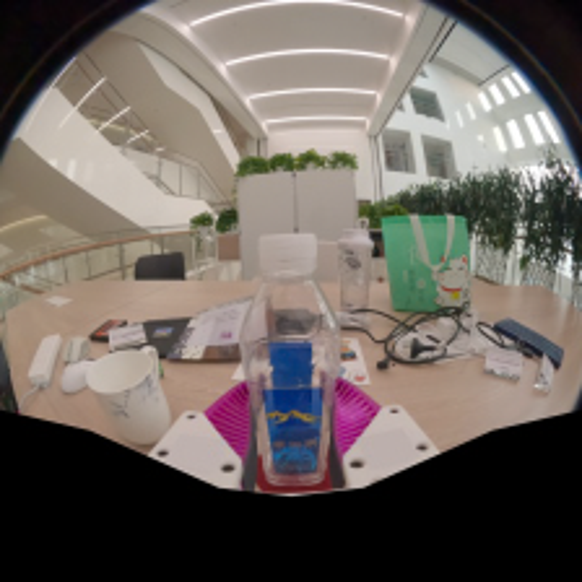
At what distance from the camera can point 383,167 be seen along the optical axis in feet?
18.305

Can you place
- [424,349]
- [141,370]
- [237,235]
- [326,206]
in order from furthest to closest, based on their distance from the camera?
[237,235] → [326,206] → [424,349] → [141,370]

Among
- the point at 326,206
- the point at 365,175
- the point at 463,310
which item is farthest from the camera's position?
the point at 365,175

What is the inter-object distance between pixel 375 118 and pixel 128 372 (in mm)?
6760

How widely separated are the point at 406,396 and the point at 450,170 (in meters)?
6.329

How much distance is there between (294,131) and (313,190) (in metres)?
5.227

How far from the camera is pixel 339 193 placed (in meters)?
2.627

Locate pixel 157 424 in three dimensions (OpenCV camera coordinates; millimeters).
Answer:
(-142, 142, 173)

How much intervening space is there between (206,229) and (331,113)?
17.784ft

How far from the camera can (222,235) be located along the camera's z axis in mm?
3111

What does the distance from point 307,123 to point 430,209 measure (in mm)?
5025

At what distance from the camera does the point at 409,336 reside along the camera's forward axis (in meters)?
0.408

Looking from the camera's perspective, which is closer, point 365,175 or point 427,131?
point 427,131

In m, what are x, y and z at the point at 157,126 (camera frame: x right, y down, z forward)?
(-3.128, -3.787, 3.404)

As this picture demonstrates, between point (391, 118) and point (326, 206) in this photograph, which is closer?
point (326, 206)

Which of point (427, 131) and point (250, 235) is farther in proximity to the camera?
point (427, 131)

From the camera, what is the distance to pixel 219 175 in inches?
234.55

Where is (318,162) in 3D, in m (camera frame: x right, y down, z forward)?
(0.338, -1.668, 2.630)

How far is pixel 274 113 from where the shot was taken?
536.5cm

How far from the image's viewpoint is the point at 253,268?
3.052 meters

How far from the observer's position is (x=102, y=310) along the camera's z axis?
61.0 cm

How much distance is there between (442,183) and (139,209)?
5.615 m

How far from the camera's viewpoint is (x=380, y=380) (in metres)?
0.298
